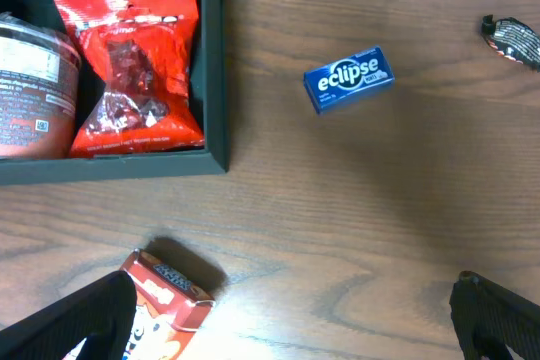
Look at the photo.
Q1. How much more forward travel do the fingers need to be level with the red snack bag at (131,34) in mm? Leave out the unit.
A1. 217

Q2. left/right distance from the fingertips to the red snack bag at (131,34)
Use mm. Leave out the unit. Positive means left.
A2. +134

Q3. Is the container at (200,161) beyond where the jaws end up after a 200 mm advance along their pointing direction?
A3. No.

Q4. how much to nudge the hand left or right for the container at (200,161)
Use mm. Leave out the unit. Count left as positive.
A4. +68

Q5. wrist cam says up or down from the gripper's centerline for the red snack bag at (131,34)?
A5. up

